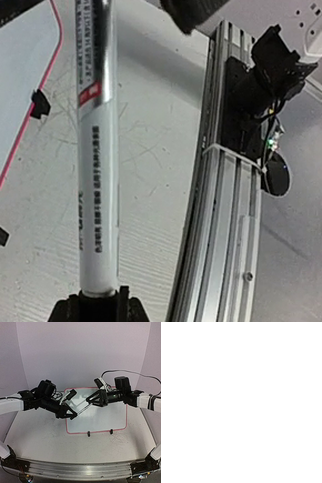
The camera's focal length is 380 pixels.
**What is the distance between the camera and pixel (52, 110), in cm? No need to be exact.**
Along the camera's viewing axis, pixel (52, 110) is 43 centimeters out.

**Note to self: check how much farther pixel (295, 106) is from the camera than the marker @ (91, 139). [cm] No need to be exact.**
The difference in camera distance, pixel (295, 106) minus the marker @ (91, 139), is 63 centimeters.

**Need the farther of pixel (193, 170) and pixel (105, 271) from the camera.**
Between pixel (105, 271) and pixel (193, 170), the one that lies farther from the camera is pixel (193, 170).

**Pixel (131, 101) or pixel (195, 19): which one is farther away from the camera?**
Between pixel (131, 101) and pixel (195, 19), the object deeper in the scene is pixel (131, 101).

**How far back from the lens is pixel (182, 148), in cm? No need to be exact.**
Pixel (182, 148) is at a depth of 51 centimeters.

